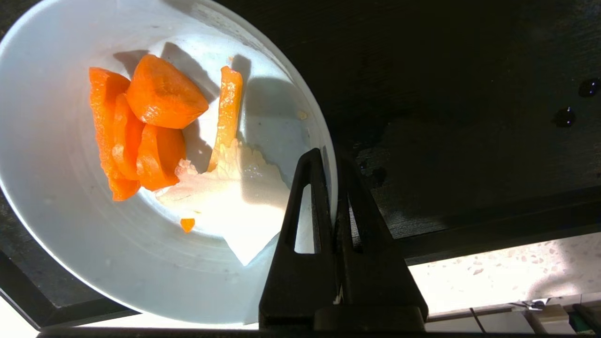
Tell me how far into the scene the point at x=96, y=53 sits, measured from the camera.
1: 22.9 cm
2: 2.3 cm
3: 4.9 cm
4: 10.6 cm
4: 10.6 cm

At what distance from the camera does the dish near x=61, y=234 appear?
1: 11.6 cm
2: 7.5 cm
1: 11.6 cm

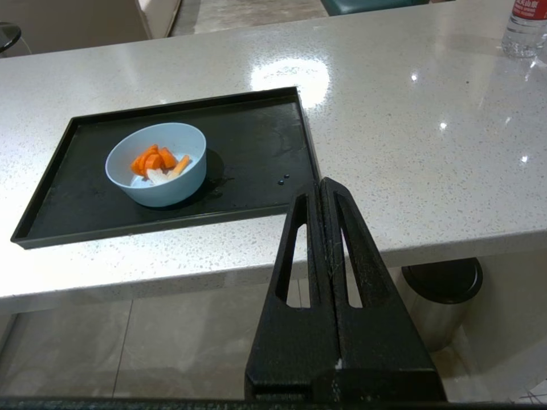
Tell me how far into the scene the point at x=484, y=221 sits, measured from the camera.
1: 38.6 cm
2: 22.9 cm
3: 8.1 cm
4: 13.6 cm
1: 38.6 cm

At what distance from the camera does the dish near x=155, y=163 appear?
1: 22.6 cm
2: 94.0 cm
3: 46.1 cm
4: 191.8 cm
3: 46.1 cm

